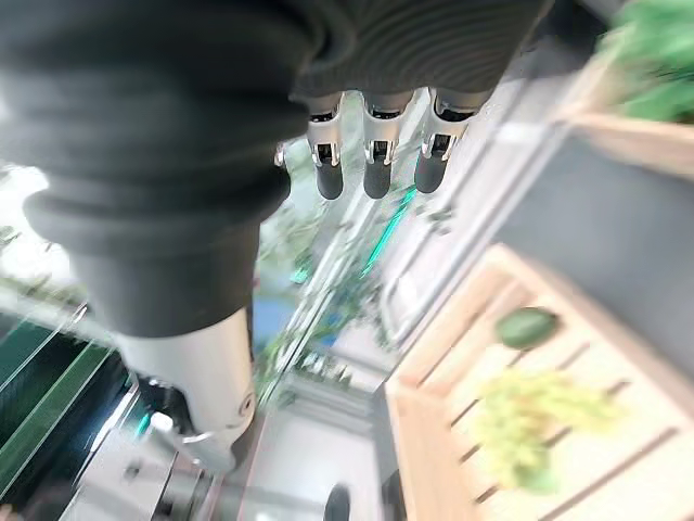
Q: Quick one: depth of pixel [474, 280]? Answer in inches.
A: about 23.7 inches
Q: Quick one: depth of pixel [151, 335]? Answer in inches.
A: about 3.9 inches
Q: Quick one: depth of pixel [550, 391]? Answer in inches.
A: about 18.2 inches
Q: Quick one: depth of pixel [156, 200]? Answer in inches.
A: about 2.5 inches
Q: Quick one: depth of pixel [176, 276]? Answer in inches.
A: about 3.1 inches
